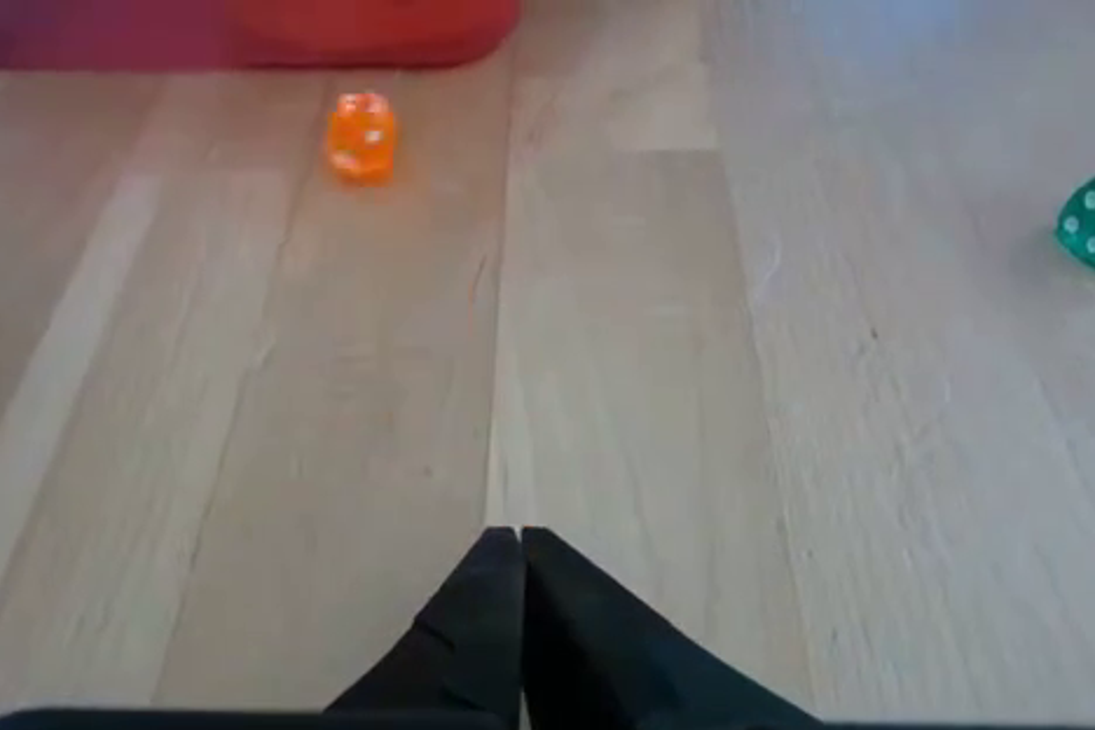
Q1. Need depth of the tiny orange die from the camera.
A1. Depth: 0.18 metres.

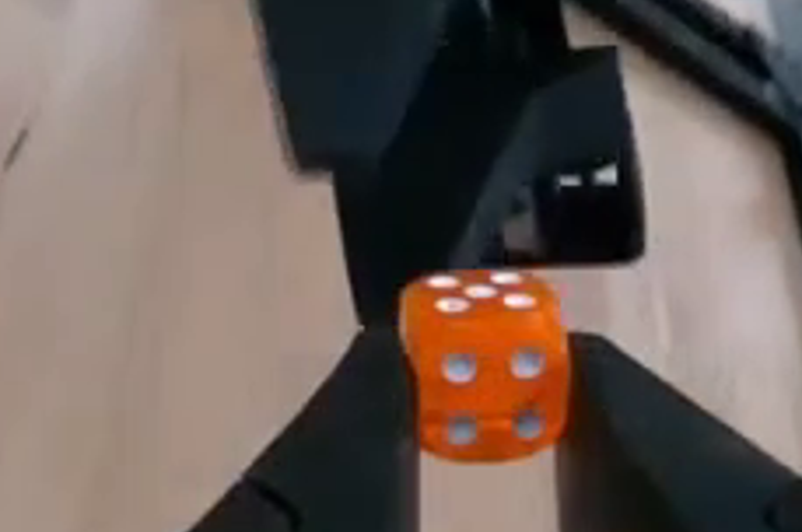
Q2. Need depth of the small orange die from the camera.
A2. Depth: 0.10 metres.

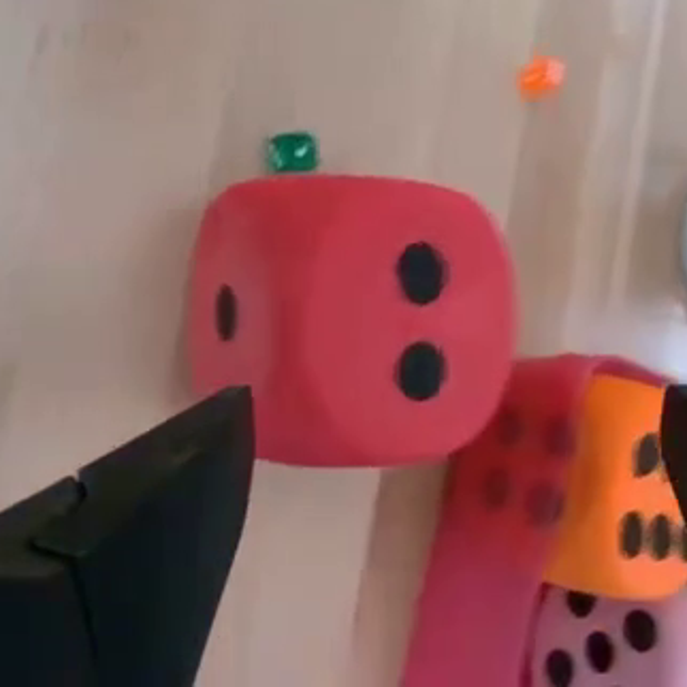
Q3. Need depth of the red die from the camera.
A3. Depth: 0.18 metres.

